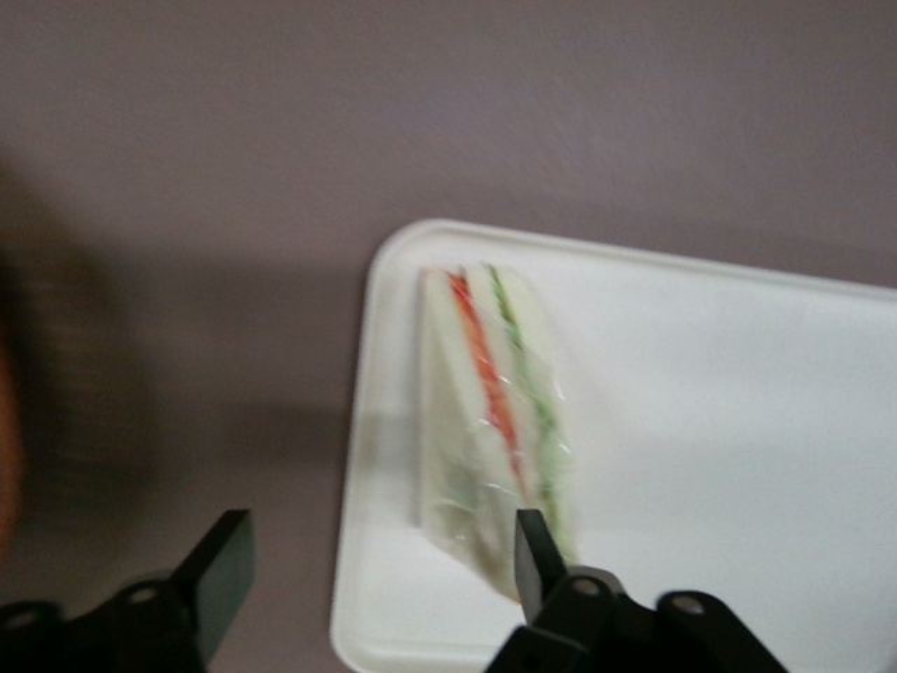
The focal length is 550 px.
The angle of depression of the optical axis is 76°.
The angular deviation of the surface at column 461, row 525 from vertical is 31°.
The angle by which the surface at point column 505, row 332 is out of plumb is 48°.
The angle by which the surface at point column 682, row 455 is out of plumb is 90°.
